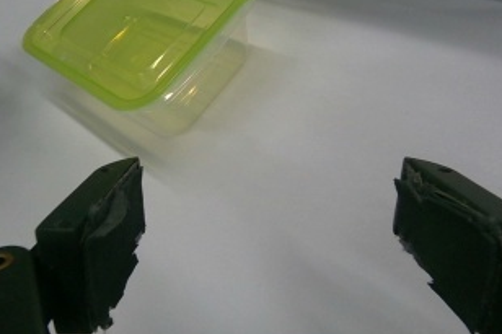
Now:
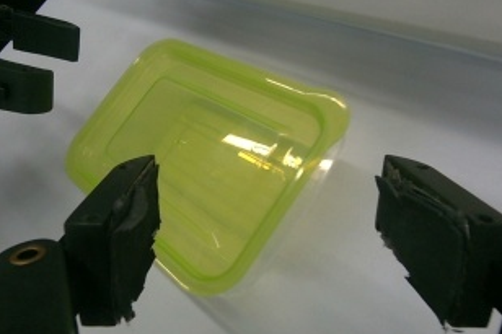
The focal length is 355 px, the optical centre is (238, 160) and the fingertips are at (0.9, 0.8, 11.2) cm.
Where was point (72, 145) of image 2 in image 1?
[31, 28]
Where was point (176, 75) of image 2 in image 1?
out of view
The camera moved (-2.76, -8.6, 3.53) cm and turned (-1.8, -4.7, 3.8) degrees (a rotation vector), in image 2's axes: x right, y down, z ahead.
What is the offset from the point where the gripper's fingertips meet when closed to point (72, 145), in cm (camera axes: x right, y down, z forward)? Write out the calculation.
Same point in image 1: (31, 28)
Lens distortion: small
Corrected for the turn = (31, 28) rotated by (1.8, 4.7, -3.8) degrees = (58, 34)
Parallax in y = 34 - 145 = -111 px
Pixels from centre = 34 - 160 = -126 px
Depth = (focal length * move down - pixels from centre * move ahead) / parallax = (355 * (-8.6) - (-126) * 3.53) / (-111) = (-3053 - (-444.78)) / (-111) = -2608.22 / (-111) = 23.5 cm
Right of the camera = (x - centre x) * depth / focal length = (72 - 238) * 23.5 / 355 = -11.0 cm
Down from the camera = (y - centre y) * depth / focal length = (145 - 160) * 23.5 / 355 = -1.0 cm
From the fingertips = (right, down, depth) - fingertips = (-11.0, -1.0, 23.5) - (0.9, 0.8, 11.2) = (-11.9, -1.8, 12.3) cm
Is that point where the fingertips would close? no
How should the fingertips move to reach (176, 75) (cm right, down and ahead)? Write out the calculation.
Same point in image 1: out of view, so can't triangulate
Depth by eye ≈ 22.3 cm
Right of the camera = (x - centre x) * depth / focal length = (176 - 238) * 22.3 / 355 = -3.9 cm
Down from the camera = (y - centre y) * depth / focal length = (75 - 160) * 22.3 / 355 = -5.3 cm
From the fingertips = (right, down, depth) - fingertips = (-3.9, -5.3, 22.3) - (0.9, 0.8, 11.2) = (-4.8, -6.1, 11.1) cm
Is that point where the fingertips would close? no
